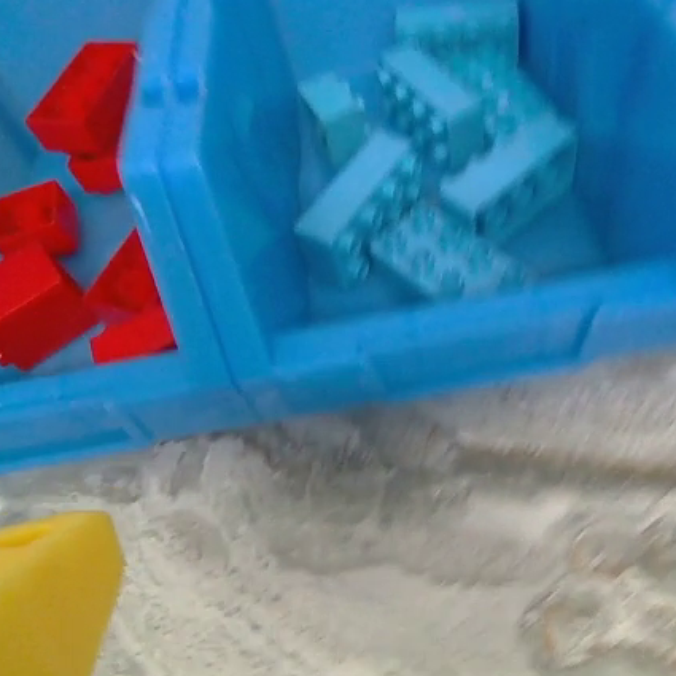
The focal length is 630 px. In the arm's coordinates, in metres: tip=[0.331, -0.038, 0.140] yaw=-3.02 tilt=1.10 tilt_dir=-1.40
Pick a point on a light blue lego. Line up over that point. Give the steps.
Light blue lego: at (377, 185)
Where the gripper would land: (451, 667)
Offset right in the image ≈ -0.020 m
Offset up in the image ≈ 0.170 m
Image right, in the arm's axes = (cos(yaw), sin(yaw)) = (cos(-3.02), sin(-3.02)) = (-0.993, -0.121)
Image up, in the arm's axes = (-sin(yaw), cos(yaw)) = (0.121, -0.993)
Move = offset right × image right + offset up × image up = -0.020 × (-0.993, -0.121) + 0.170 × (0.121, -0.993) = (0.040, -0.166) m
Target = tip + move = (0.331, -0.038) + (0.040, -0.166) = (0.371, -0.204) m
Length of the move = √(0.040² + (-0.166)²) = 0.171 m
Already lined up (within 0.02 m)? 0.171 ≥ 0.02, so no
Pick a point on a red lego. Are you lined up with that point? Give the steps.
Red lego: at (34, 215)
Where the gripper would land: (451, 667)
Offset right in the image ≈ -0.185 m
Offset up in the image ≈ 0.184 m
Image right, in the arm's axes = (cos(yaw), sin(yaw)) = (cos(-3.02), sin(-3.02)) = (-0.993, -0.121)
Image up, in the arm's axes = (-sin(yaw), cos(yaw)) = (0.121, -0.993)
Move = offset right × image right + offset up × image up = -0.185 × (-0.993, -0.121) + 0.184 × (0.121, -0.993) = (0.206, -0.160) m
Target = tip + move = (0.331, -0.038) + (0.206, -0.160) = (0.537, -0.198) m
Length of the move = √(0.206² + (-0.160)²) = 0.261 m
Lined up (within 0.02 m)? 0.261 ≥ 0.02, so no
